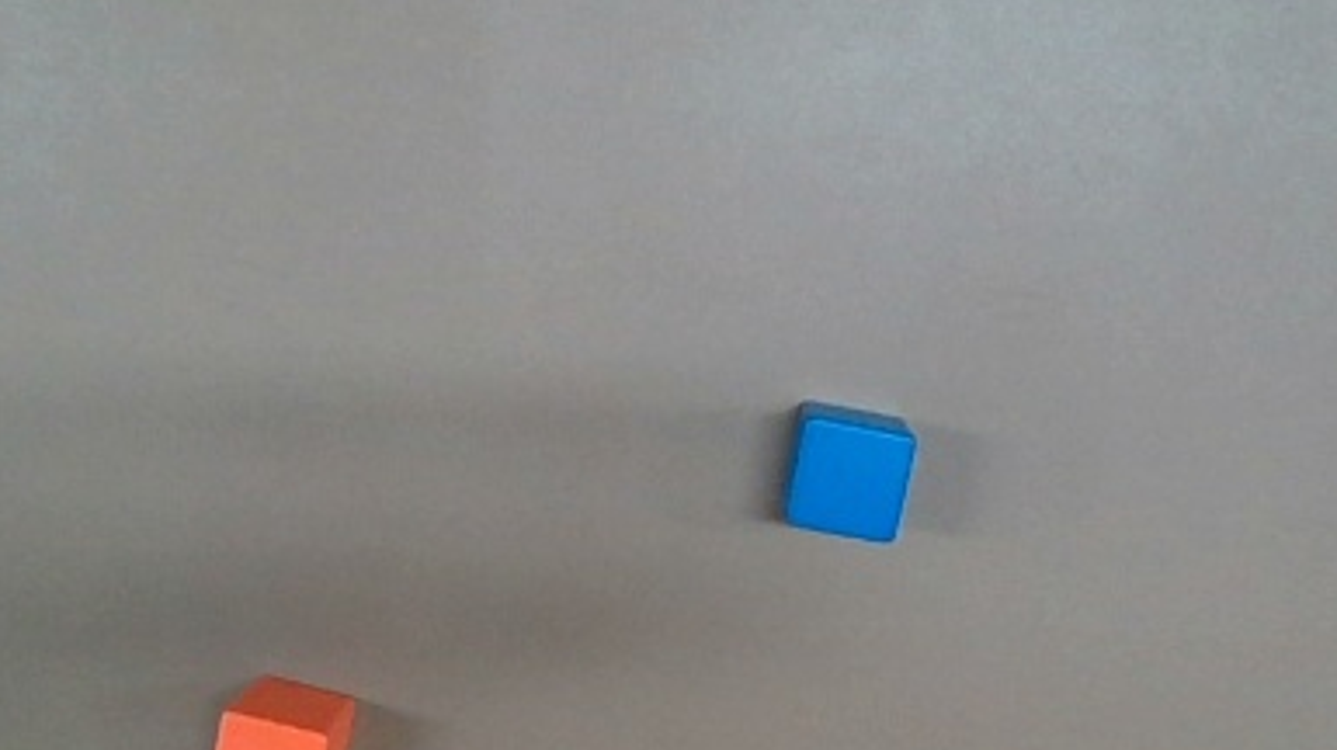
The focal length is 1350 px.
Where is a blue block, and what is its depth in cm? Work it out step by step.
Position in the image: (849, 480)
Opposite edges: (840, 532), (860, 412)
Size in the image = sqrt((860 - 840)^2 + (532 - 412)^2) = 122 px
True size: about 5.3 cm
Distance = focal length * true size / size in the image = 1350 * 5.3 / 122 = 58.6 cm
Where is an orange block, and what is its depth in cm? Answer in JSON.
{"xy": [283, 734], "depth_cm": 61.3}
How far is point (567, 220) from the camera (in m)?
0.61
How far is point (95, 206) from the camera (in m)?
0.61
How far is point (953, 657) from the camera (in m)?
0.66
